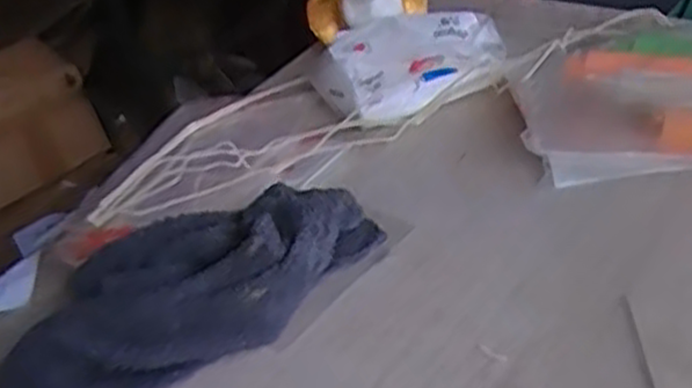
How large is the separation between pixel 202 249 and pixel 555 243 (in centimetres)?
21.0

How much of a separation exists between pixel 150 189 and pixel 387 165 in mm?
162

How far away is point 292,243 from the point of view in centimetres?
46.6

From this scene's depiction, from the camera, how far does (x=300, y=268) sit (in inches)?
18.10

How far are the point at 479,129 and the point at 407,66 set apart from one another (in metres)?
0.08

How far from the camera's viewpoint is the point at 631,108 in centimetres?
53.0

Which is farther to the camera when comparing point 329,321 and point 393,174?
point 393,174

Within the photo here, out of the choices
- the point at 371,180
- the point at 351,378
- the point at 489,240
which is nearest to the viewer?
the point at 351,378

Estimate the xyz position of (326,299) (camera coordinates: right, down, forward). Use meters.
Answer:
(-0.011, 0.062, 0.479)

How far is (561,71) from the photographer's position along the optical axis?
0.56 m

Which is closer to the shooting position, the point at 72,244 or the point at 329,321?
the point at 329,321

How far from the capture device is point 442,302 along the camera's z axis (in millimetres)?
463

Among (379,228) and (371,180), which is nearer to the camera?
(379,228)

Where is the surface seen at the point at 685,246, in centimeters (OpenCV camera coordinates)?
(20.0, 3.0, 46.8)

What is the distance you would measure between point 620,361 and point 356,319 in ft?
0.48

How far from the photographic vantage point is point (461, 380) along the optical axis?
413 millimetres

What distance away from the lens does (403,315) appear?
45.3 centimetres

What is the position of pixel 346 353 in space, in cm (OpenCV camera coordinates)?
(0.0, 8.6, 44.1)

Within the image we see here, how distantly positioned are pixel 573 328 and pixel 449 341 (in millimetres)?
67

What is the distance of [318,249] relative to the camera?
0.47 meters

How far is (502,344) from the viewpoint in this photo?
0.43 metres

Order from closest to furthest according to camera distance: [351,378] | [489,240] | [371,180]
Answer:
[351,378] → [489,240] → [371,180]

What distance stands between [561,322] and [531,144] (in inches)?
5.59
